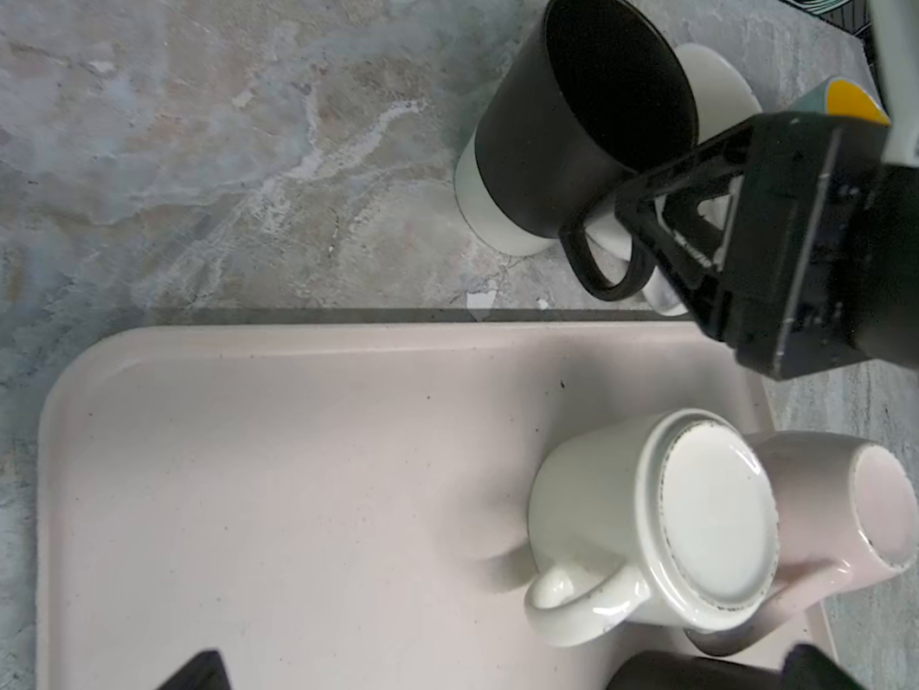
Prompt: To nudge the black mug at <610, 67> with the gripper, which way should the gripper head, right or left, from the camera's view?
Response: right

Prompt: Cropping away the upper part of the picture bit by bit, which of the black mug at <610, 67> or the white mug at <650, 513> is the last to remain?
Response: the white mug

